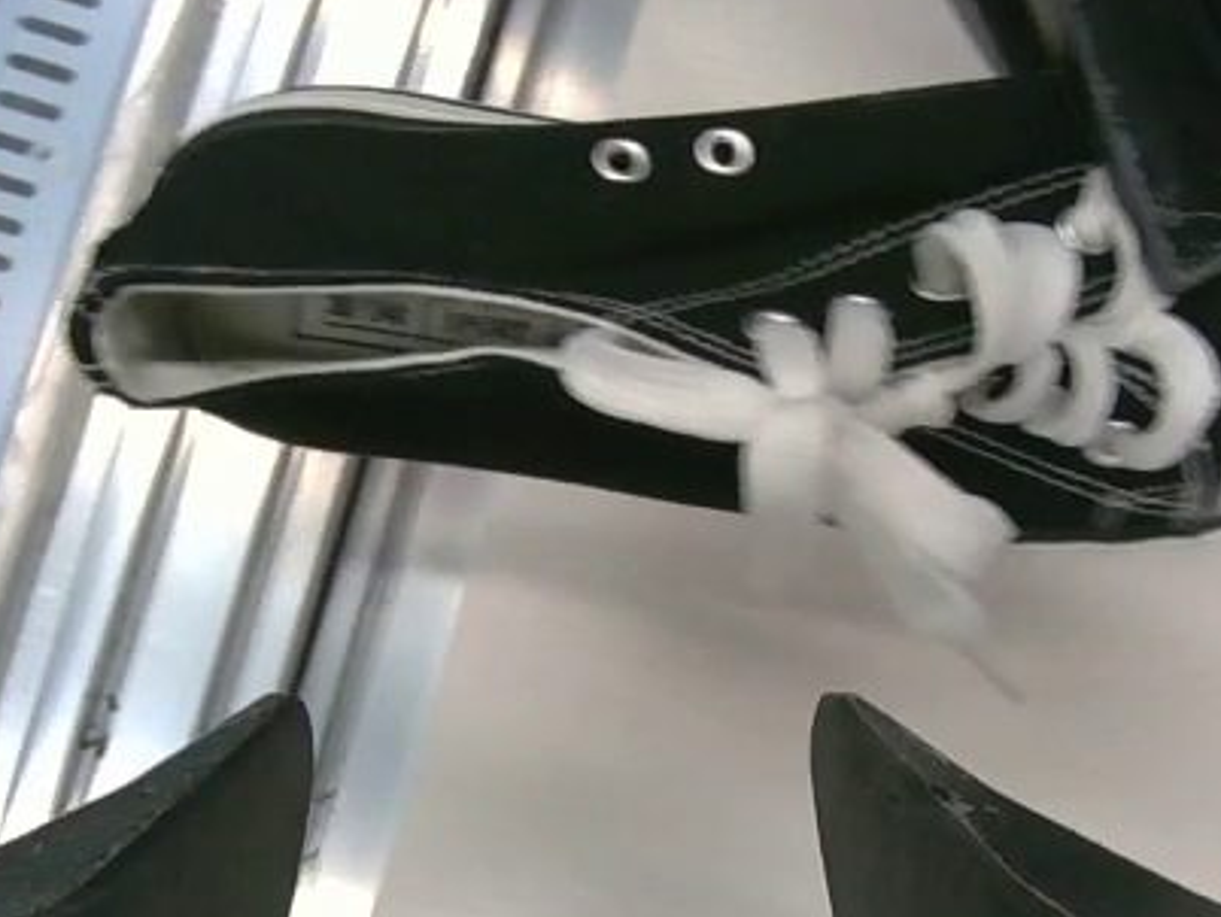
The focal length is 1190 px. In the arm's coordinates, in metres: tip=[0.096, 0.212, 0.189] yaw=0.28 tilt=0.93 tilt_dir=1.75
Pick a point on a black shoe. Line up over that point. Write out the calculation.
Black shoe: pixel (396, 274)
Where the gripper would land: (479, 672)
Offset right in the picture: about -0.021 m
Offset up in the picture: about 0.067 m
Picture right, in the arm's axes = (cos(yaw), sin(yaw)) = (cos(0.28), sin(0.28)) = (0.961, 0.276)
Picture up, in the arm's axes = (-sin(yaw), cos(yaw)) = (-0.276, 0.961)
Move = offset right * picture right + offset up * picture up = -0.021 * (0.961, 0.276) + 0.067 * (-0.276, 0.961) = (-0.039, 0.059) m
New position = tip + move = (0.096, 0.212) + (-0.039, 0.059) = (0.057, 0.271) m
Length of the move = sqrt((-0.039)^2 + 0.059^2) = 0.071 m
Lined up to begin with (within 0.02 m)? 0.071 >= 0.02, so no
